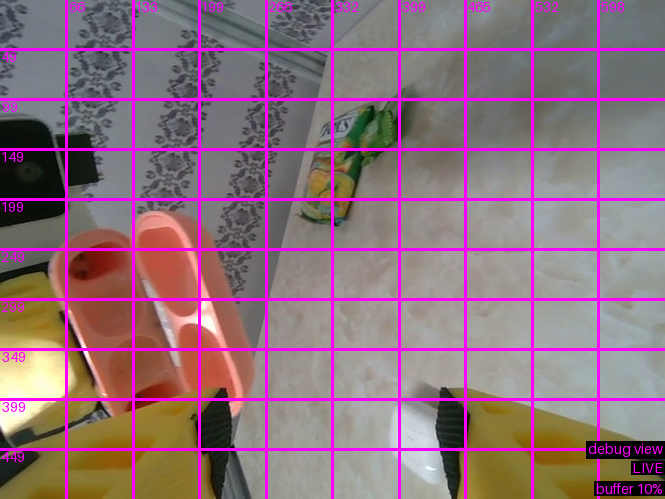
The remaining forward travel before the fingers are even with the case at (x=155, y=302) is 3 cm.
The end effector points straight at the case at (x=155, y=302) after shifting 5 cm to the left and 1 cm up.
